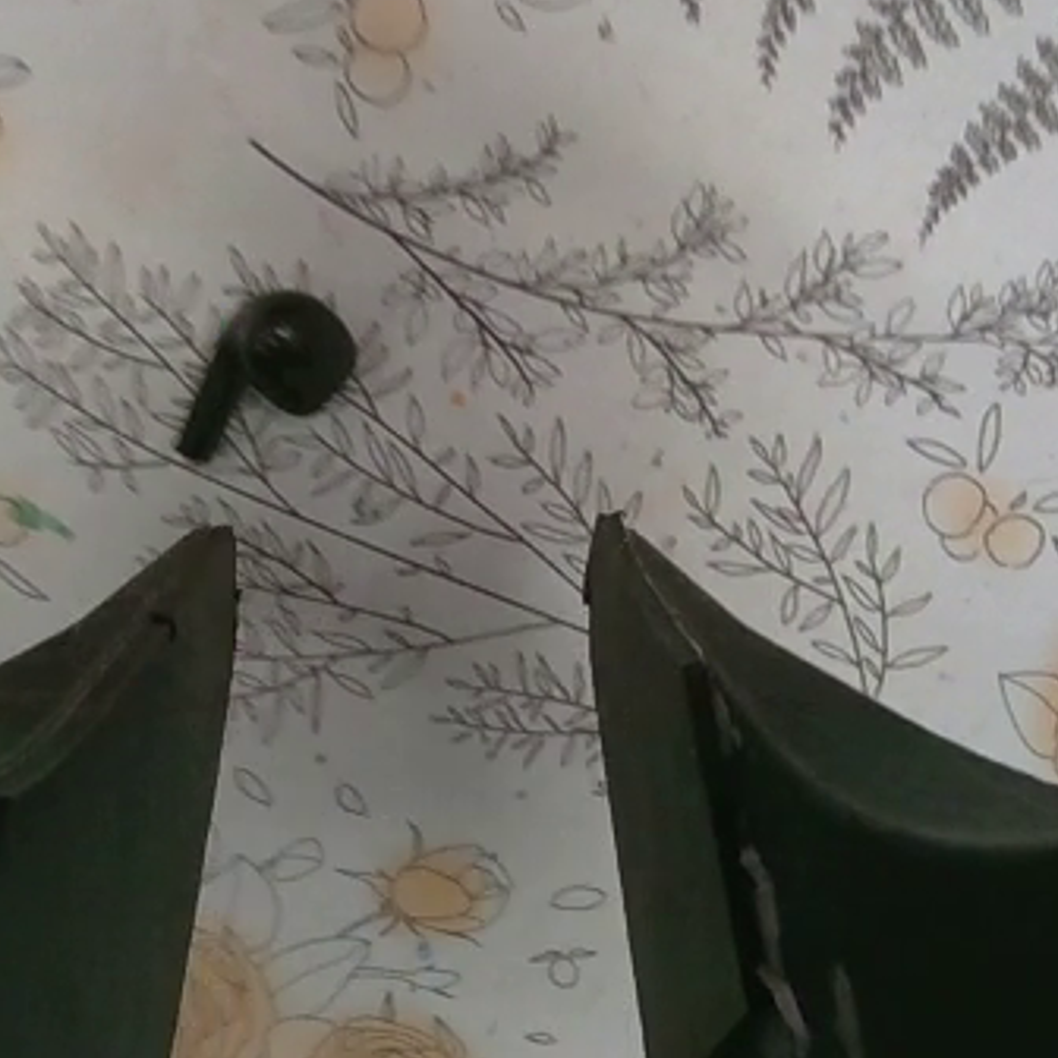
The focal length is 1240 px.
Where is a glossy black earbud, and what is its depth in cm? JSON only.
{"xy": [284, 351], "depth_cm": 17.5}
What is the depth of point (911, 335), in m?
0.172
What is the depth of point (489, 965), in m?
0.200
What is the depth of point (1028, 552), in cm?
17.8
